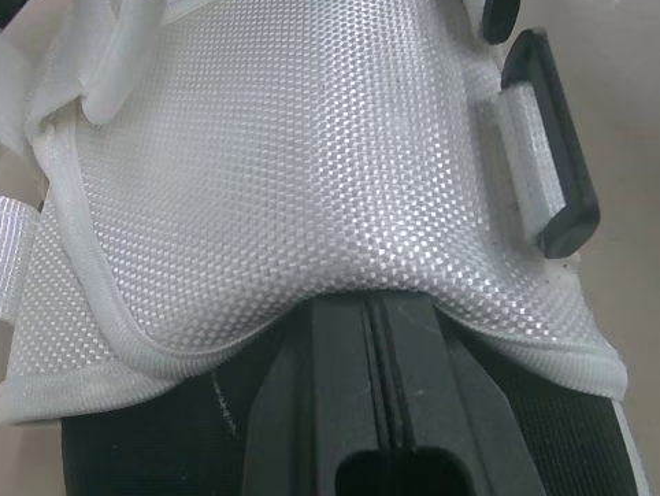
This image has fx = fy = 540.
Please tell me the depth of point [158, 319] as seen from the camera. Answer: 8.5 cm
depth of point [326, 21] Answer: 10.7 cm
From the camera, how far is point [215, 359]? Answer: 8.4 cm
Let me check the distance from point [326, 21] to point [468, 43]. Answer: 2.8 cm
Give the 3D distance separating point [158, 319] and point [493, 87]. Answer: 7.3 cm
